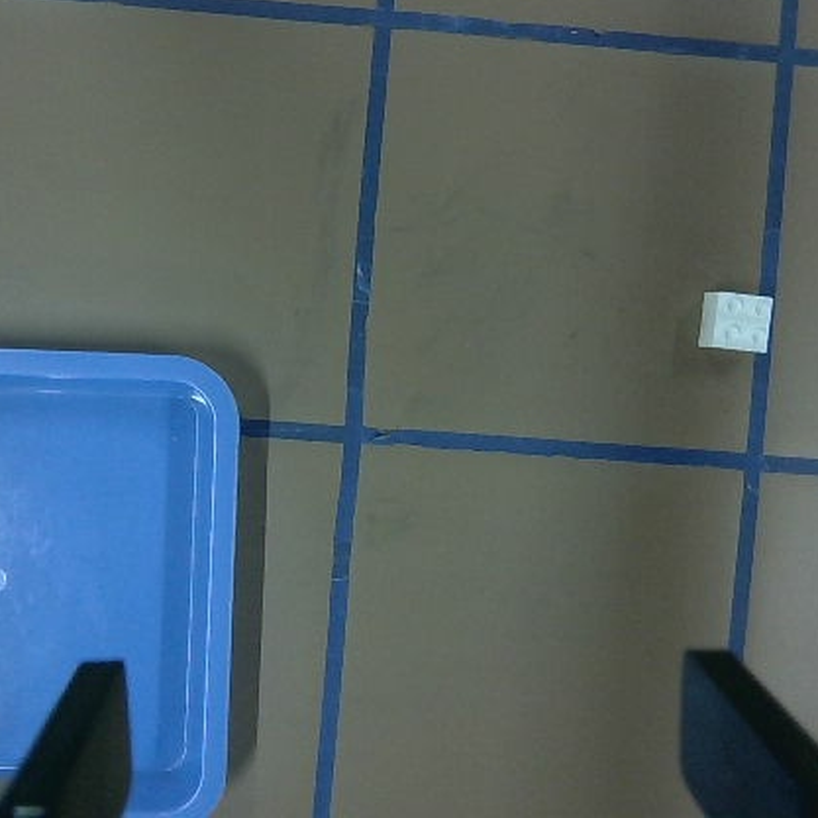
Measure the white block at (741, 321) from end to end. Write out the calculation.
Physical size ≈ 3.7 cm
Endpoints: (703, 317), (769, 325)
Size in pixels = √((769 − 703)² + (325 − 317)²) = 66 px
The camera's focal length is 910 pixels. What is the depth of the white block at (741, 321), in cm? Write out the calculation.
Depth = focal length × physical size / size in pixels = 910 × 3.7 / 66 = 51.0 cm
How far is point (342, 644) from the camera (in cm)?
52.8
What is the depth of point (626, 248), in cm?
52.9
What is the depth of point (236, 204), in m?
0.518
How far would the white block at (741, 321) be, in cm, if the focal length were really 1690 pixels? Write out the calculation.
Depth = focal length × physical size / size in pixels = 1690 × 3.7 / 66 = 94.7 cm
